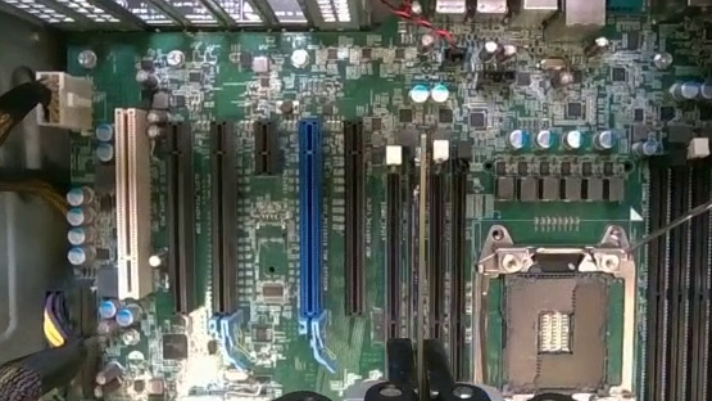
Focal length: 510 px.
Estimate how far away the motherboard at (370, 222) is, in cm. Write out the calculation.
Physical size ≈ 28.7 cm
Endpoints: (71, 238), (689, 207)
Size in pixels = √((689 − 71)² + (238 − 207)²) = 619 px
Distance = focal length × physical size / size in pixels = 510 × 28.7 / 619 = 23.6 cm
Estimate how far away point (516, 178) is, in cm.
23.7
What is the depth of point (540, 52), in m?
0.236
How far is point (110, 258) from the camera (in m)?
0.239
